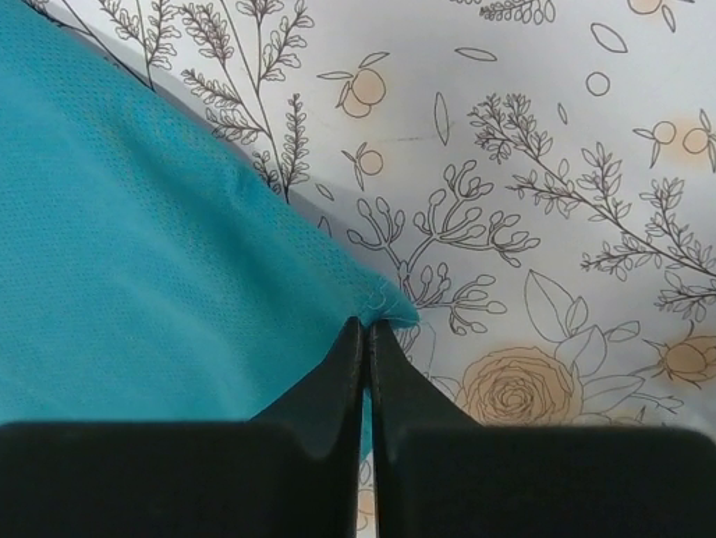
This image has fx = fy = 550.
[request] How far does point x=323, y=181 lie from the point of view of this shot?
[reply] 0.158 m.
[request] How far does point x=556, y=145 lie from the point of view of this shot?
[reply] 0.148 m.
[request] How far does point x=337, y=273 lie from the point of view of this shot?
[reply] 0.154 m.
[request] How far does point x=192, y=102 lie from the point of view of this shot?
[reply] 0.153 m.
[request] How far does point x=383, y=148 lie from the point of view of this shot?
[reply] 0.153 m.
